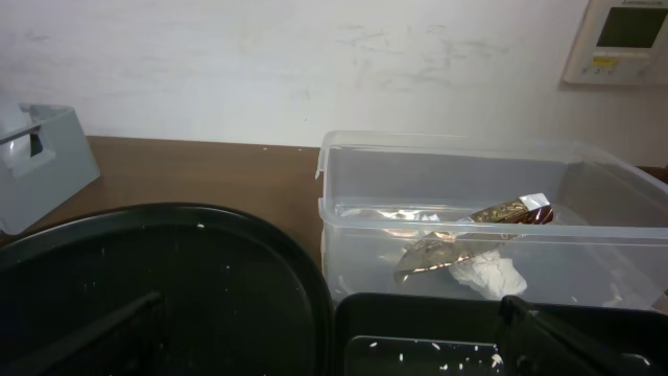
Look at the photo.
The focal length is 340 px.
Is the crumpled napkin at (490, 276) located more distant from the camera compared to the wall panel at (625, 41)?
No.
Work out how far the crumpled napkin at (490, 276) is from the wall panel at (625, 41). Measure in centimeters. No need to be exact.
Estimated: 49 cm.
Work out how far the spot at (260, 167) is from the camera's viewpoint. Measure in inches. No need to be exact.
22 in from the camera.
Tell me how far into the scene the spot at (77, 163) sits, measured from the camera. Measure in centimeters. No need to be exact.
47 cm or so.
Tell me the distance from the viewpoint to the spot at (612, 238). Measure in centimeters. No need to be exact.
About 25 cm.
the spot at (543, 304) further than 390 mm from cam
No.
